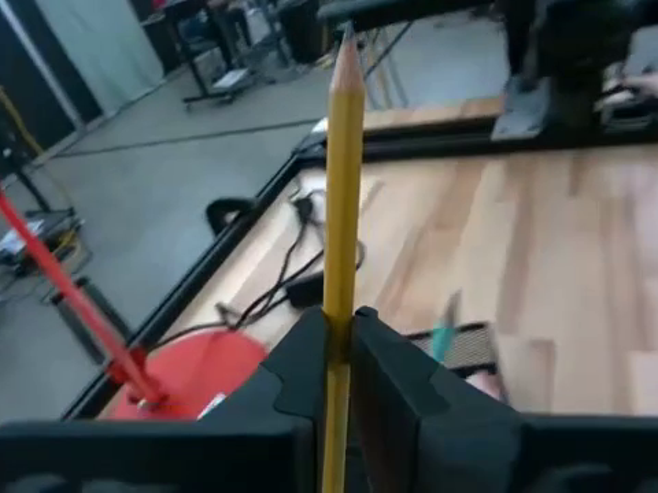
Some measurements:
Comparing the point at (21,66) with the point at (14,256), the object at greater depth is the point at (21,66).
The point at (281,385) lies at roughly 0.2 feet from the camera.
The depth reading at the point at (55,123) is 11.9 feet.
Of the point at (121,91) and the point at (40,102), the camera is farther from the point at (121,91).
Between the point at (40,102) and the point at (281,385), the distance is 14.4 feet.
